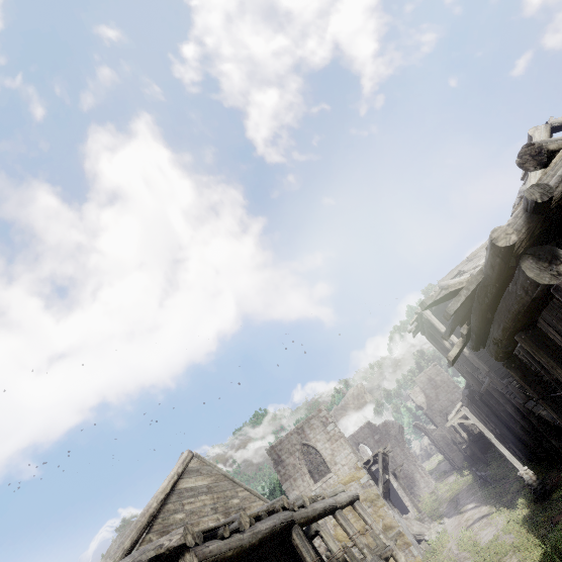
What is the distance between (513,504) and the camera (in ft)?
59.3

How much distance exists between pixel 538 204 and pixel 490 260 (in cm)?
89

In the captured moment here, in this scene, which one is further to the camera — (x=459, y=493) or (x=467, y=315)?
(x=459, y=493)

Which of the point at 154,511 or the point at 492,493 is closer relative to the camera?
the point at 154,511

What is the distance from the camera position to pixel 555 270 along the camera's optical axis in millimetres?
4200

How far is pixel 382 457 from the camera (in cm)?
2616

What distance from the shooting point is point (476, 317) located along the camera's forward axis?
643 cm

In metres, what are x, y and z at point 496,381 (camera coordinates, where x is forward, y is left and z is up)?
(18.57, -12.18, -5.62)

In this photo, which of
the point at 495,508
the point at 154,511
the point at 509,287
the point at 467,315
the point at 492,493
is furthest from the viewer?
the point at 492,493

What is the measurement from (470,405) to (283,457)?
1790 cm

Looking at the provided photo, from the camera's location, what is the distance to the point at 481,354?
2195 cm

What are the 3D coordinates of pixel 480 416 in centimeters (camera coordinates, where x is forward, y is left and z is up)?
(2991, -1806, -1219)

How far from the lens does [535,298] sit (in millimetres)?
4580

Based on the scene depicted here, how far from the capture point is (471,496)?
26583 millimetres

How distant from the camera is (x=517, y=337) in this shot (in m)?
5.94

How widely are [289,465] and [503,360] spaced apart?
77.1ft

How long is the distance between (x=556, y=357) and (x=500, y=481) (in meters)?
26.8

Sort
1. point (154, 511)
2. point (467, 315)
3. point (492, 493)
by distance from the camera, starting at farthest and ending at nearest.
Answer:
point (492, 493) → point (154, 511) → point (467, 315)

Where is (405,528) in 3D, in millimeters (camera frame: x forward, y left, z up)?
(24584, -9122, -17951)

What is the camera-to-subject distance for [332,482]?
82.8 feet

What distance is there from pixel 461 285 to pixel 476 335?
8.42 ft

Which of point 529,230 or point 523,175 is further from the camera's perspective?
point 523,175

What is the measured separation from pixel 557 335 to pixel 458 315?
5953 mm
